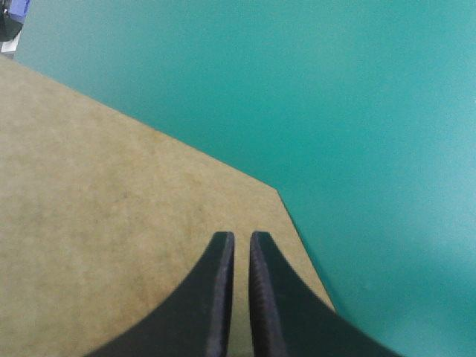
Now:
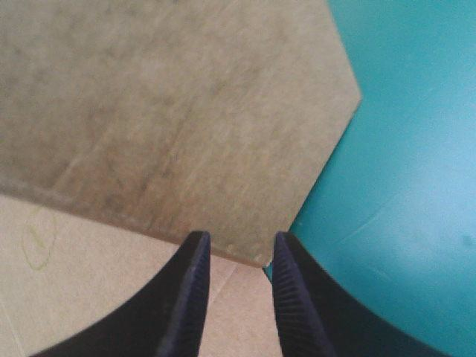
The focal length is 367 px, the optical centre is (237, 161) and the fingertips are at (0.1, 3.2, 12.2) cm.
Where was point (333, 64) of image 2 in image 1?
[238, 180]
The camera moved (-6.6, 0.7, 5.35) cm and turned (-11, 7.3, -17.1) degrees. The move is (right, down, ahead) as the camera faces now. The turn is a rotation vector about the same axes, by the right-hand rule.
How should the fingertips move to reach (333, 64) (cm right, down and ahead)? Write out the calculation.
Match in image 1: (238, 180)
Lens distortion: small
Without the rotation = (238, 180) rotated by (11, -7.3, 17.1) degrees = (196, 102)
Disparity in x = 196 − 333 = -137 px
Pixels from centre = 196 − 237 = -41 px
Depth = (focal length × move right − pixels from centre × move ahead) ÷ disparity = (367 × (-6.6) − (-41) × 5.35) ÷ (-137) = (-2422.2 − (-219.35)) ÷ (-137) = -2202.85 ÷ (-137) = 16.1 cm
Right of the camera = (x − centre x) × depth ÷ focal length = (333 − 237) × 16.1 ÷ 367 = 4.2 cm
Down from the camera = (y − centre y) × depth ÷ focal length = (64 − 161) × 16.1 ÷ 367 = -4.3 cm
From the fingertips = (right, down, depth) − fingertips = (4.2, -4.3, 16.1) − (0.1, 3.2, 12.2) = (4.1, -7.5, 3.9) cm
Between the fingers? no
